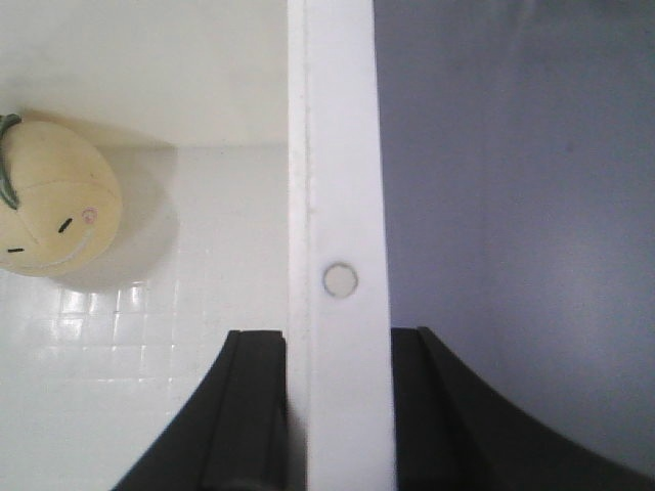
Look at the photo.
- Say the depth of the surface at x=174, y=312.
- 30.6 centimetres
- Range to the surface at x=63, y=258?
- 30.1 centimetres
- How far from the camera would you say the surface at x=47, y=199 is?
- 29.5 centimetres
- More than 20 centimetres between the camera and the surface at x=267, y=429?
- no
